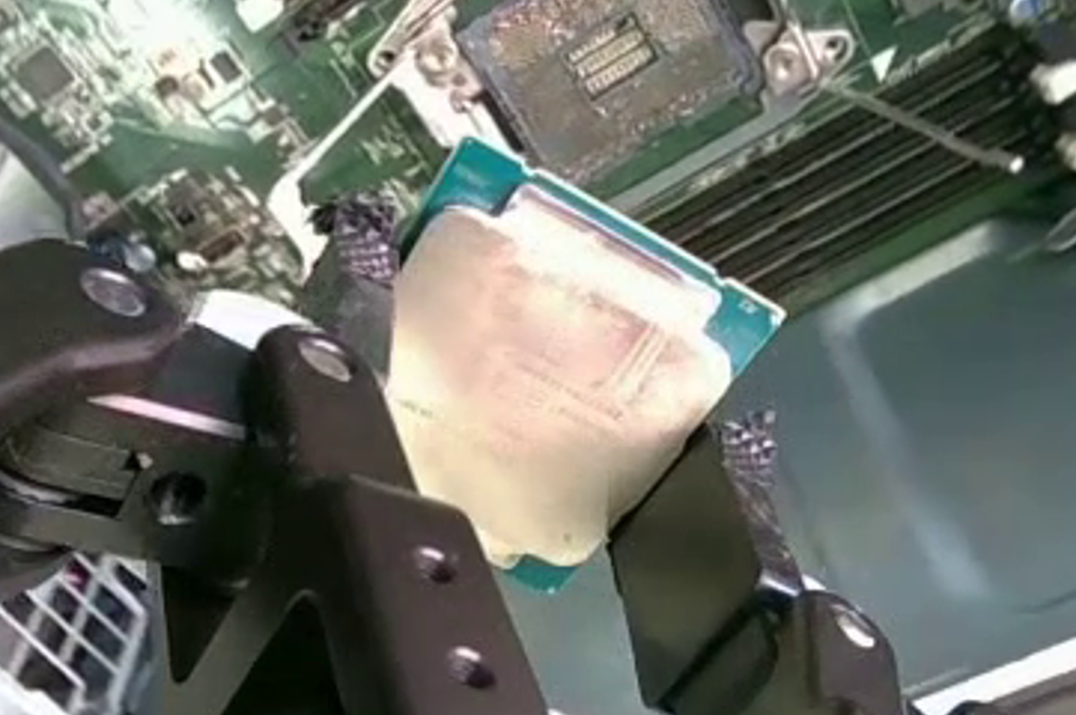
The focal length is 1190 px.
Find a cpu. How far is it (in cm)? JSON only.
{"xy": [561, 370], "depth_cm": 14.3}
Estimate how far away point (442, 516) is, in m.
0.093
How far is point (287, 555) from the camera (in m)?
0.092
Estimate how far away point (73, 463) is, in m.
0.099
